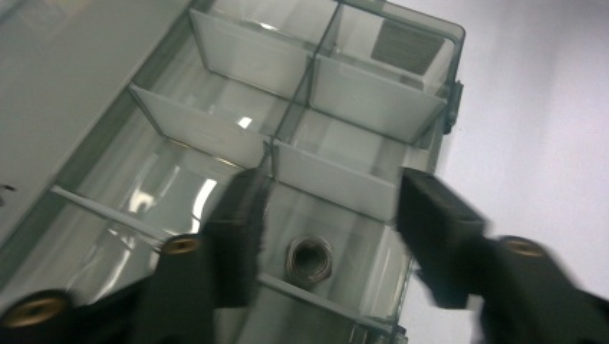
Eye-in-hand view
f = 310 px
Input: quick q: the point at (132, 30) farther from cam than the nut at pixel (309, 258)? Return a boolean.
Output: True
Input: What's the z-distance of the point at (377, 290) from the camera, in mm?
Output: Roughly 146 millimeters.
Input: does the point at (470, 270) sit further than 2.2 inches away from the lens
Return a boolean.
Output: True
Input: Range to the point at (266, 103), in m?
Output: Approximately 0.179 meters.
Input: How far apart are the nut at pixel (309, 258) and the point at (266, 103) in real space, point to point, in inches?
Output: Best guess: 3.5 inches.
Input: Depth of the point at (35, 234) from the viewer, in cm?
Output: I'd say 11.1 centimeters.
